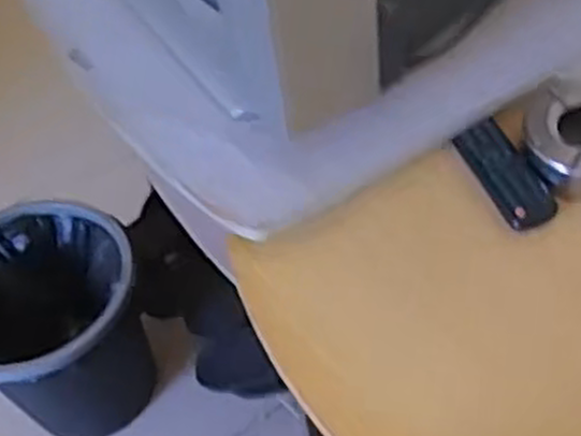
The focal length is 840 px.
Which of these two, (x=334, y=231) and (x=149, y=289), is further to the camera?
(x=149, y=289)

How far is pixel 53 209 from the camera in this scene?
3.606 feet

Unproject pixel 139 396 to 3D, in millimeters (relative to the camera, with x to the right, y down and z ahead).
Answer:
(-205, 244, 1171)

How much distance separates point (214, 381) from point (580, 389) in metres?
0.570

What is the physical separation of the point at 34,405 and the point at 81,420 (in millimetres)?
63

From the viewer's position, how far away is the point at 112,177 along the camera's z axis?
4.558 ft

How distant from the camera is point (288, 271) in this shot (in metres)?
0.680

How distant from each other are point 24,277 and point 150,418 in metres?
0.253

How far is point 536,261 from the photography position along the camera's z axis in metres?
0.659

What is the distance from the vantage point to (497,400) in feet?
2.012

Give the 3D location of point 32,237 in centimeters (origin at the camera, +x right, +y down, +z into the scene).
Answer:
(-32.4, 2.5, 109.9)

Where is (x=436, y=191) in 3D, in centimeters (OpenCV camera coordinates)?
(12.2, -2.2, 69.9)

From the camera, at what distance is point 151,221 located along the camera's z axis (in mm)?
1274

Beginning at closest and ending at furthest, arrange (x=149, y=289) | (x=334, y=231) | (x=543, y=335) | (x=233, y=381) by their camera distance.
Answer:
(x=543, y=335)
(x=334, y=231)
(x=233, y=381)
(x=149, y=289)

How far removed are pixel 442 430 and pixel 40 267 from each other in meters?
0.645

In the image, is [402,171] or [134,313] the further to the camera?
[134,313]

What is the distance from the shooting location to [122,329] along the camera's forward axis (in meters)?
1.156

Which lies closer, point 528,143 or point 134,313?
point 528,143

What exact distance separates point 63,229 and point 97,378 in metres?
0.208

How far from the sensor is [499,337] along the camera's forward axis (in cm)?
63.7

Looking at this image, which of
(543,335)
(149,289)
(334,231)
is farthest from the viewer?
(149,289)

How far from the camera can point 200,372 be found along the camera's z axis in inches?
43.24

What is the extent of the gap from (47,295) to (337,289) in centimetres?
52.9
